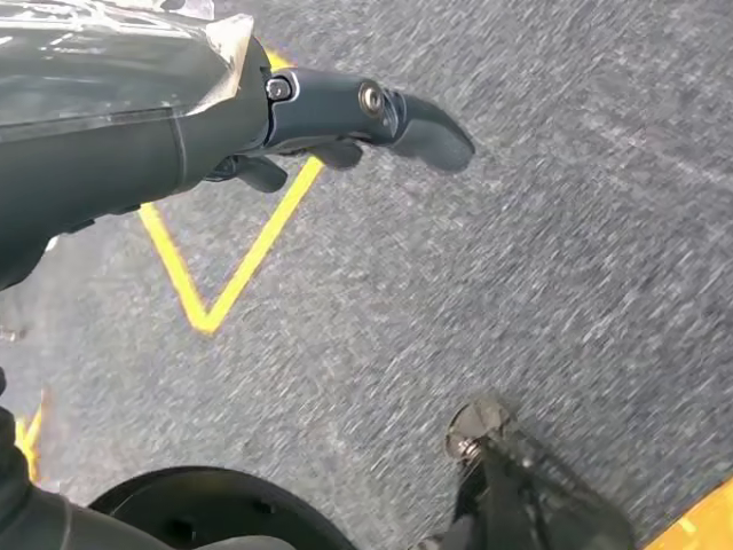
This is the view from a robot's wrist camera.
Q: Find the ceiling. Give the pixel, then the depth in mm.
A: I can't tell, because I don't see any ceiling.
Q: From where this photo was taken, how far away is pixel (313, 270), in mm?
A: It's roughly 776 millimeters from the lens.
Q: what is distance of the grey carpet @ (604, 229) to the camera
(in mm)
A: 545 millimeters or so.
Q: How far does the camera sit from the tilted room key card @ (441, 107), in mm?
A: I don't see any tilted room key card in this image.
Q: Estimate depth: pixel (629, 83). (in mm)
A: About 553 millimeters from the camera.
